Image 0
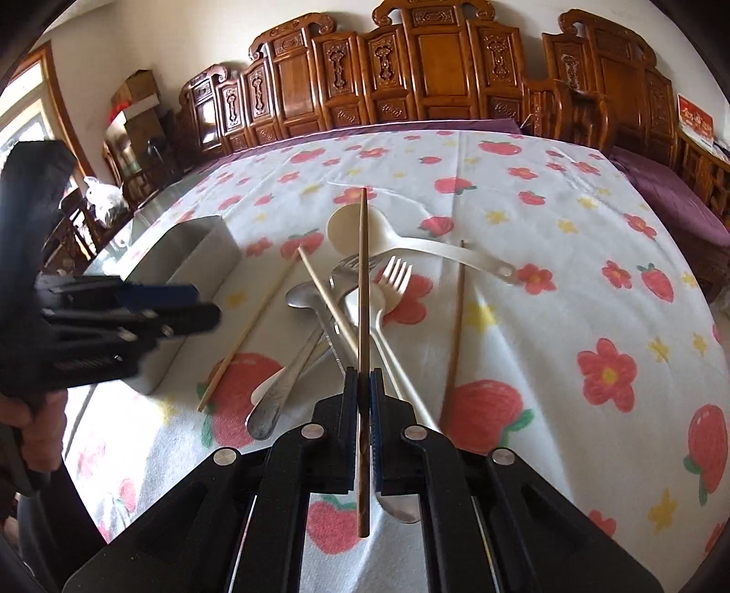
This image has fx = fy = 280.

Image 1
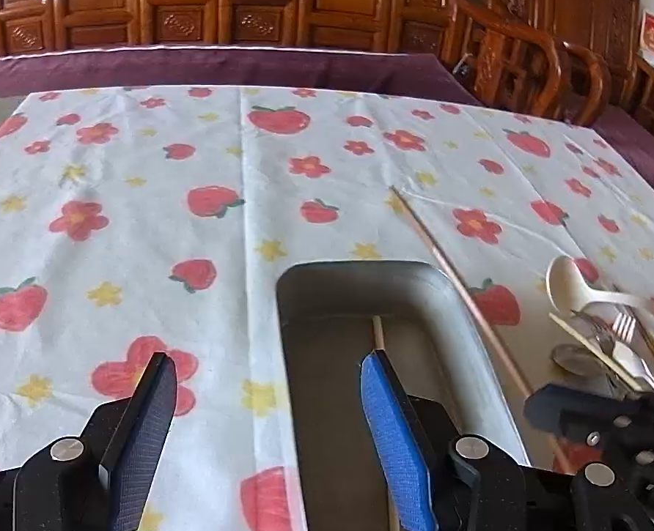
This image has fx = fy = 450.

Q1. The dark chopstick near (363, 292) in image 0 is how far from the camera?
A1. 15 cm

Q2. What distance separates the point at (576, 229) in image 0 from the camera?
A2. 22 cm

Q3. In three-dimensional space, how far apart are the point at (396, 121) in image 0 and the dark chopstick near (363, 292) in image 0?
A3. 118 cm

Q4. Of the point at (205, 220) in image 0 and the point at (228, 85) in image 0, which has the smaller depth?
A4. the point at (205, 220) in image 0

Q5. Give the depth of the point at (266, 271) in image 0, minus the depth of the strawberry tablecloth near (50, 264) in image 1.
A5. -4 cm

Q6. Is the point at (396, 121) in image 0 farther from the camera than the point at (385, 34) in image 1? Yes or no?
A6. no

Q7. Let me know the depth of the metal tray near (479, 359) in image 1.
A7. 26 cm

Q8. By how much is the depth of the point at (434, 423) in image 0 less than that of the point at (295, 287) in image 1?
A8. 14 cm

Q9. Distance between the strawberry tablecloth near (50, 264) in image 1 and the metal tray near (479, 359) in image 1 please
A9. 32 cm

